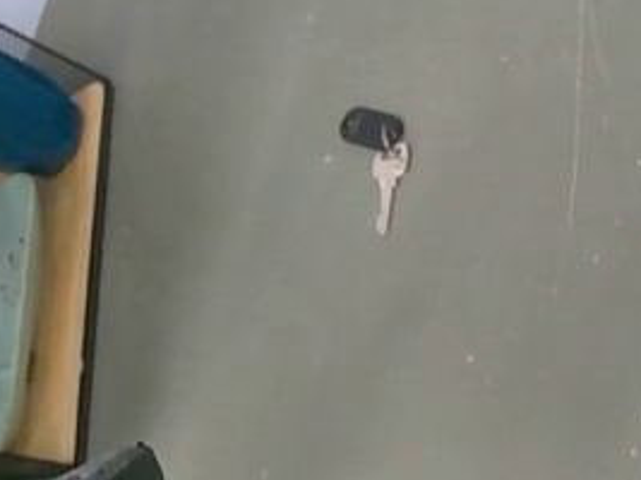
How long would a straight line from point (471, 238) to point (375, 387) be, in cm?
Roughly 9.1cm in a straight line.

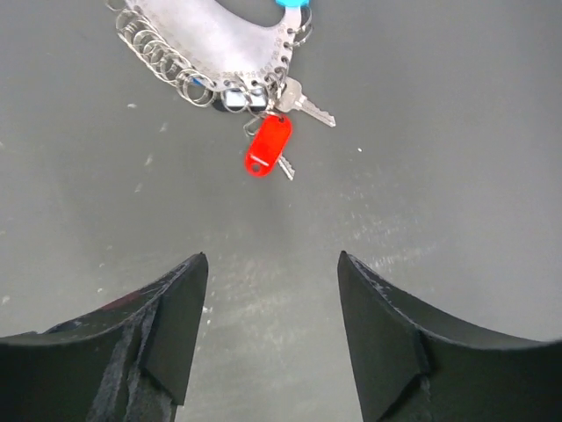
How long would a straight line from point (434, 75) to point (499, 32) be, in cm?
Roughly 5.3cm in a straight line.

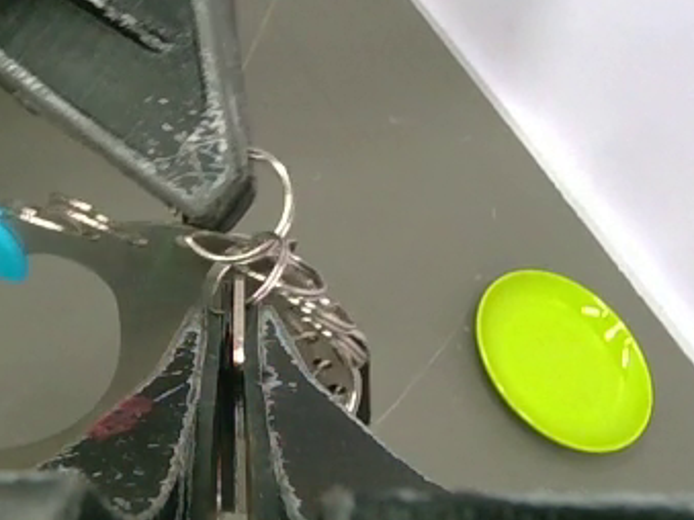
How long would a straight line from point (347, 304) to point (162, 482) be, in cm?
Roughly 53.1cm in a straight line.

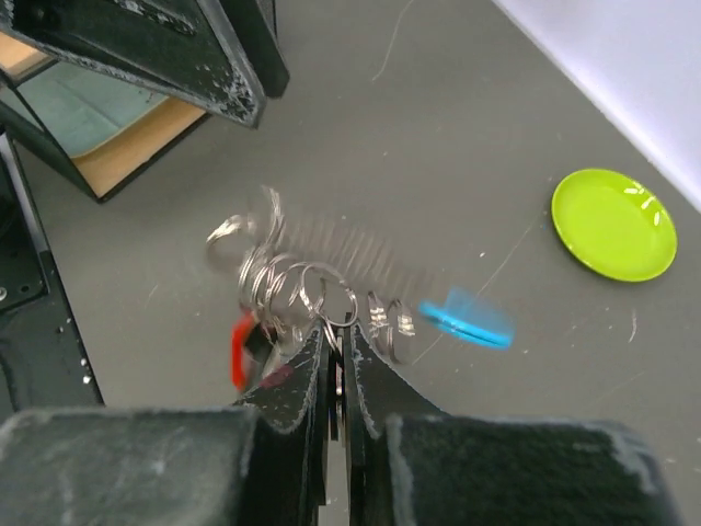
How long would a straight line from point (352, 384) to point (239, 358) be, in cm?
Roughly 33.2cm in a straight line.

